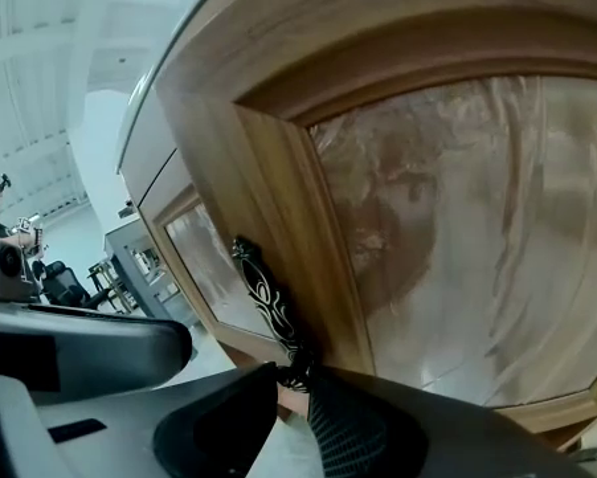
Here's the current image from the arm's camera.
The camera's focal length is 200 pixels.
**Which is the far one, the dark ornate metal handle or point <174, 200>? If it isn't there, say "none".**
point <174, 200>

